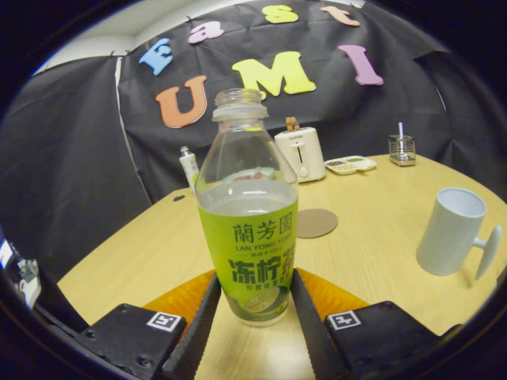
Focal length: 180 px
Q: 4 inches of clearance, enough for the bottle at (245,186)? (yes/no)
A: yes
Q: Order the bottle at (245,186) and the round brown coaster by distance to the camera: which is closest?
A: the bottle
